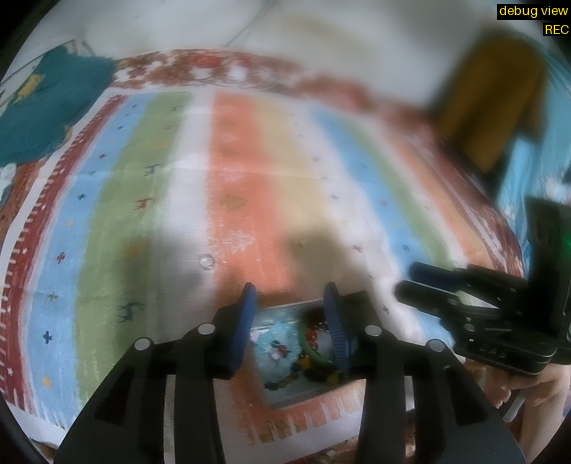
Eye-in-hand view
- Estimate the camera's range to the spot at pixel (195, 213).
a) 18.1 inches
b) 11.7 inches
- b
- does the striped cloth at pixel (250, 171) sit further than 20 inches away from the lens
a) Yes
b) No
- b
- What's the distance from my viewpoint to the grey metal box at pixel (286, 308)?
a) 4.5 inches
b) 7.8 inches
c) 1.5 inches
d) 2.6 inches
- b
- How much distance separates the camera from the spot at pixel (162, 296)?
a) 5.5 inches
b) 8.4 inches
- b
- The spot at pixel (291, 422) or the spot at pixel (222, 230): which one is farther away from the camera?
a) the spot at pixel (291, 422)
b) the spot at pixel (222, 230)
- b
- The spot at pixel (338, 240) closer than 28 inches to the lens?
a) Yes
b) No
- a
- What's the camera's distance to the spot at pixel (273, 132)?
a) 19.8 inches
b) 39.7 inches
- a
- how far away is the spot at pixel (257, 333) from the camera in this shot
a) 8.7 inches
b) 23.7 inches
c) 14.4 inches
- a
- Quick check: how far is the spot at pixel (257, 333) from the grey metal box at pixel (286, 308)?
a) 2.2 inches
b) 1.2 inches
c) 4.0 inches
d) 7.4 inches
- a
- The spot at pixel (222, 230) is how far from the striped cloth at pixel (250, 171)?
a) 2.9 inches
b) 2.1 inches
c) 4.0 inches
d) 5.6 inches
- d
